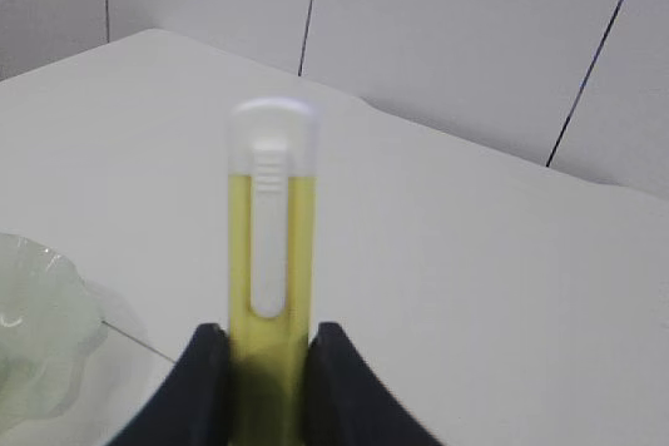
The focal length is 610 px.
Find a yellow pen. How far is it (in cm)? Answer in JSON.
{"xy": [272, 130], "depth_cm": 10.2}
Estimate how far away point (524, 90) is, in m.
0.884
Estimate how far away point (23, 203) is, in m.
0.657
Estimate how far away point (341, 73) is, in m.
1.012
